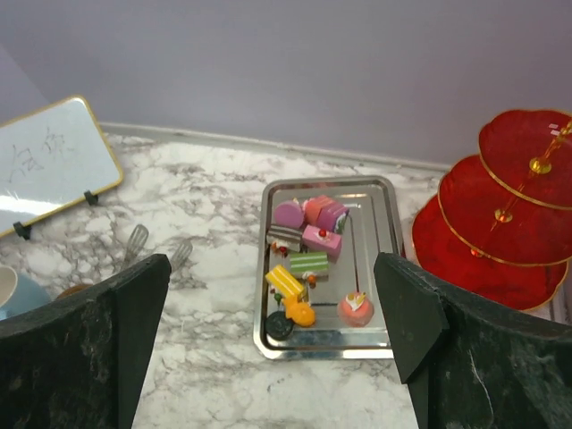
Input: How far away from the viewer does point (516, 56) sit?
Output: about 50.8 cm
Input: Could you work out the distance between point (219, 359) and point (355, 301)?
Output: about 23.5 cm
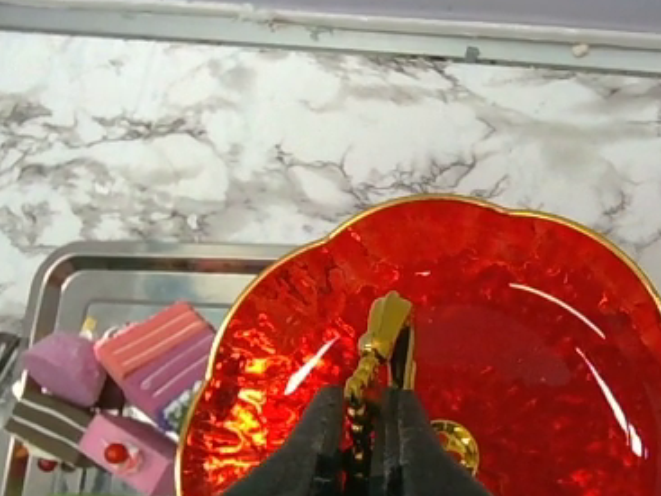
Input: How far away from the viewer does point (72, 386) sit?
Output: about 48.4 cm
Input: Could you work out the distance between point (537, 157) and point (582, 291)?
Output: about 27.9 cm
